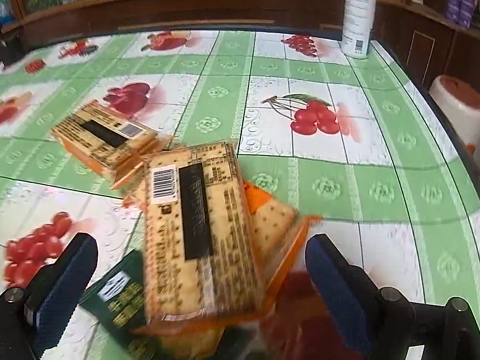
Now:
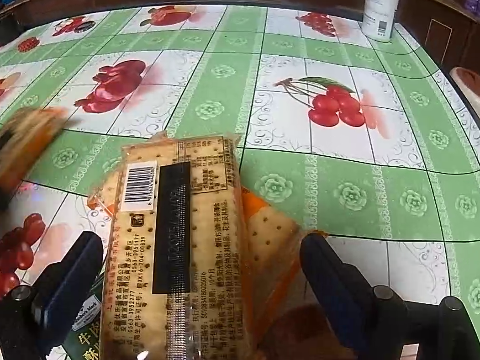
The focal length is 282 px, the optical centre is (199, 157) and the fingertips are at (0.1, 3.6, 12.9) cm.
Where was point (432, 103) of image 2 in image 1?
[402, 110]
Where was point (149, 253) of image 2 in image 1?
[179, 232]
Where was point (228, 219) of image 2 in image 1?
[235, 201]
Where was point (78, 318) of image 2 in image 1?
[106, 292]
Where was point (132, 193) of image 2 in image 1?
[159, 190]
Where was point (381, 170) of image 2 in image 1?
[353, 168]
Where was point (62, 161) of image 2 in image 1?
[84, 169]
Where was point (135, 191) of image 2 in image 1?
[161, 188]
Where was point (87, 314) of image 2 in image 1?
[115, 287]
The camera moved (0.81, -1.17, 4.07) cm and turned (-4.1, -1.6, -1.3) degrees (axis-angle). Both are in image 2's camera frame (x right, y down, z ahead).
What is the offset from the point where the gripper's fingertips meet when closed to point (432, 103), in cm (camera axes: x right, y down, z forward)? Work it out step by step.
Same point in image 1: (402, 110)
Lens distortion: too large to triangulate
Depth by eye ≈ 20.0 cm
Right of the camera ≈ 22.7 cm
Down from the camera ≈ -5.2 cm
Offset = (right, down, depth) - fingertips = (22.7, -5.2, 20.0) - (0.1, 3.6, 12.9) = (22.6, -8.8, 7.1) cm
Is that point where the fingertips would close? no
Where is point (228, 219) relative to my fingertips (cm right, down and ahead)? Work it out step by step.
Same point in image 1: (235, 201)
Lens distortion: small
With the camera's turn undone = (235, 201) rotated by (4.1, 1.6, 1.3) degrees = (242, 182)
Parallax in y = 182 - 219 = -37 px
Pixels from centre = 182 - 157 = 25 px
Depth = (focal length × move down - pixels from centre × move ahead) / parallax = (282 × (-1.17) - 25 × 4.07) / (-37) = (-329.94 - 101.75) / (-37) = -431.69 / (-37) = 11.7 cm
Right of the camera = (x - centre x) × depth / focal length = (228 - 199) × 11.7 / 282 = 1.2 cm
Down from the camera = (y - centre y) × depth / focal length = (219 - 157) × 11.7 / 282 = 2.6 cm
Offset = (right, down, depth) - fingertips = (1.2, 2.6, 11.7) - (0.1, 3.6, 12.9) = (1.1, -1.0, -1.2) cm
Is that point where the fingertips would close? maybe
